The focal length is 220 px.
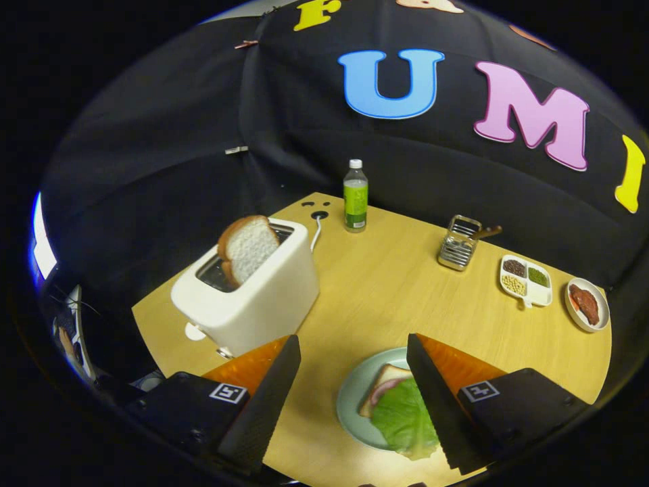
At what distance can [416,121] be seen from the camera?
50.0 centimetres

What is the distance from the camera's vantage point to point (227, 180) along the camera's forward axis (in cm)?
85.7

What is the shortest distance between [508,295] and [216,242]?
1.048 metres

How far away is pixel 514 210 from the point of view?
45.8 cm

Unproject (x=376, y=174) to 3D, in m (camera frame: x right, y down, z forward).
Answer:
(0.164, -0.263, 0.688)

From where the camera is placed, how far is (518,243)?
0.495m

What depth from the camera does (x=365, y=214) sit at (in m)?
0.584

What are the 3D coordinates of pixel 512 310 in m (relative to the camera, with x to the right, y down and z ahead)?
(0.379, 0.158, 0.314)

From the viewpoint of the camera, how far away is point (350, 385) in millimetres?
238

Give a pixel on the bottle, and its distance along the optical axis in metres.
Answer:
(355, 196), 0.540 metres

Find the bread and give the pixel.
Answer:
[385,379]

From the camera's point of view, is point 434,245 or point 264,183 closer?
point 434,245

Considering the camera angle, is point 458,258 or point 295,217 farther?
point 295,217

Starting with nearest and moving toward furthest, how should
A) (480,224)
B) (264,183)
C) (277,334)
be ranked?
(277,334) < (480,224) < (264,183)

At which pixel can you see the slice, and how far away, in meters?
[249,246], 0.248 meters

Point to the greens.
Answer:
(404, 419)

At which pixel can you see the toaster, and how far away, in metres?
(251,291), 0.231 metres

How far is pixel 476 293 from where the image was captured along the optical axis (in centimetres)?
37.6

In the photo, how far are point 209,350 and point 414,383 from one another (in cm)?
33.9

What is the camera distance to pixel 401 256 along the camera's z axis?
0.507 meters

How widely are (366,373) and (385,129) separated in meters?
0.696

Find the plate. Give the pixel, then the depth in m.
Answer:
[349, 405], 0.213 m

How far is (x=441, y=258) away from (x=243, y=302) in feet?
1.420
